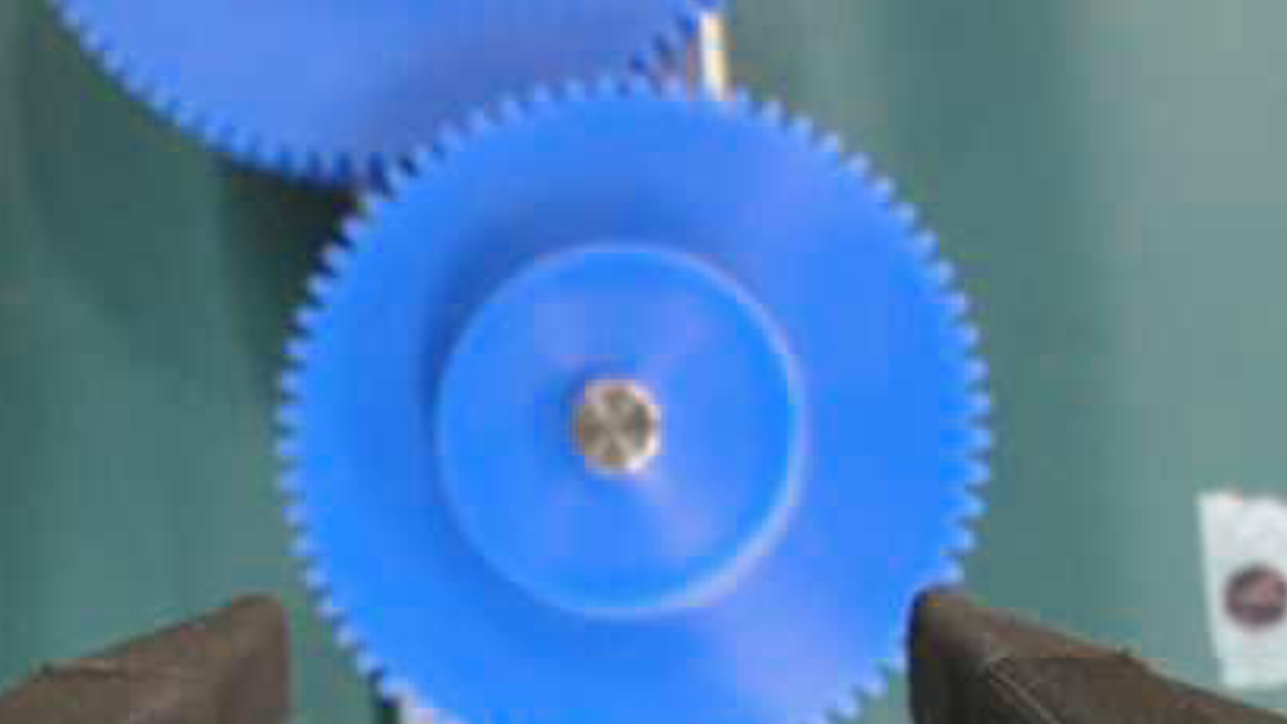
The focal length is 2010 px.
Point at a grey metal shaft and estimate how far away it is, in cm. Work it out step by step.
Location: (615, 418)
Opposite edges: (616, 380), (616, 472)
Span in the image = 472 - 380 = 92 px
Actual span: about 1.3 cm
Distance = focal length * actual span / span in the image = 2010 * 1.3 / 92 = 28.4 cm
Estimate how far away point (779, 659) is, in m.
0.29
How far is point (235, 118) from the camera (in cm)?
31.8
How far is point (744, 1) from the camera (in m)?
0.36
